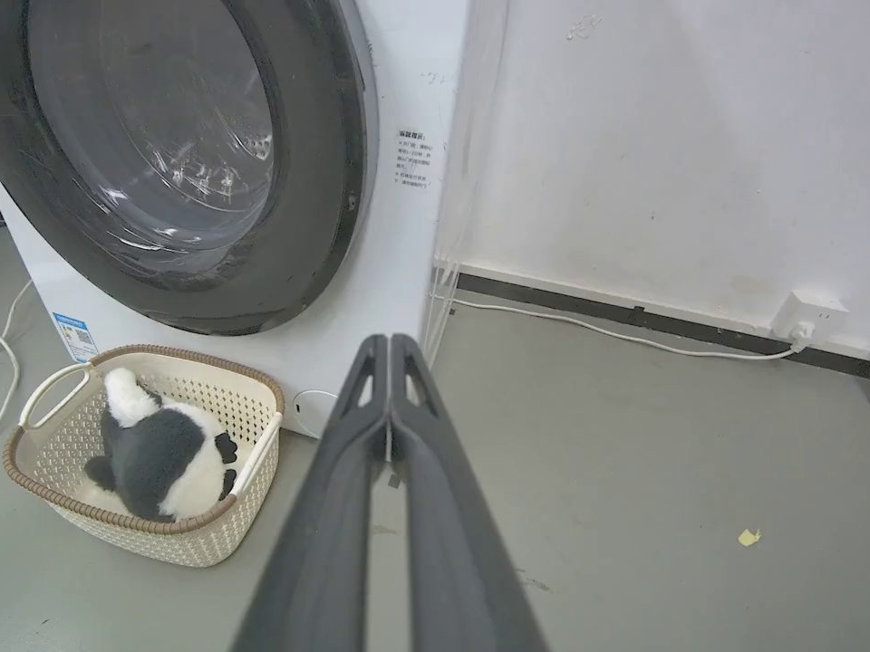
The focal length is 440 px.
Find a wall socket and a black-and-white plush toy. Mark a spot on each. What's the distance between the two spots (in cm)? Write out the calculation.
Wall socket: at (813, 309), depth ≈ 80.3 cm
Black-and-white plush toy: at (165, 463), depth ≈ 53.2 cm
Difference in the image plane ≈ 109.6 cm
Depth difference = 80.3 - 53.2 = 27.1 cm
Straight-line distance = √(difference in the image plane² + depth difference²) = √(109.6² + 27.1²) = 112.9 cm
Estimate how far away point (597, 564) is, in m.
0.575
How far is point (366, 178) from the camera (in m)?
0.366
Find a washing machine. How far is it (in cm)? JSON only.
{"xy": [229, 143], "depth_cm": 47.5}
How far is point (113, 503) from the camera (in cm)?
58.5
